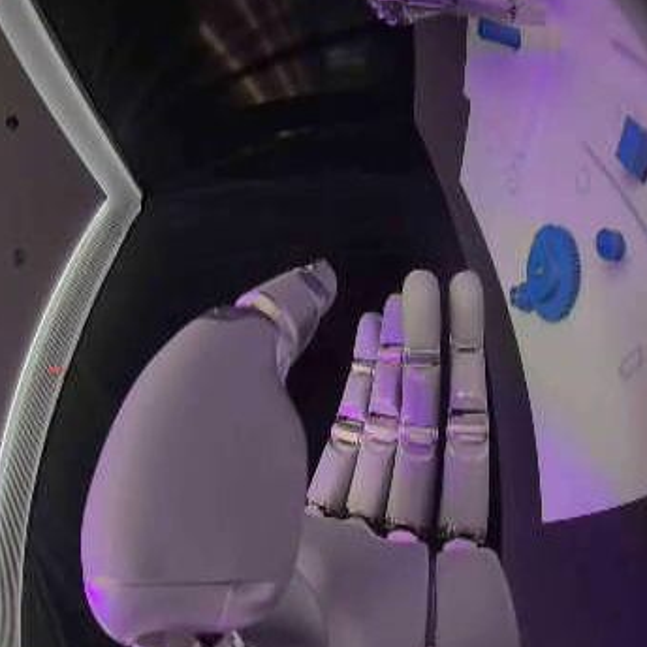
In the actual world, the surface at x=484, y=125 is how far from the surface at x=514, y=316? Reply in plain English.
0.197 m or so.
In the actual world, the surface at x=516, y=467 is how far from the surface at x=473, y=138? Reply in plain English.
0.344 m or so.
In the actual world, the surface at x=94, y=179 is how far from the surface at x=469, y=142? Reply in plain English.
1.994 m or so.
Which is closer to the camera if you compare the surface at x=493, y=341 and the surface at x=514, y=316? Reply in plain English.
The surface at x=514, y=316, by the look of it.
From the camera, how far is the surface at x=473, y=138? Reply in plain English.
It's roughly 0.305 m from the lens.
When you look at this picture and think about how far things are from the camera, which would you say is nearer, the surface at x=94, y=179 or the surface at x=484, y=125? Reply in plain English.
The surface at x=484, y=125, it seems.
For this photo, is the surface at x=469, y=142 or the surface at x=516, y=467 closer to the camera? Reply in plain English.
I'd say the surface at x=516, y=467.
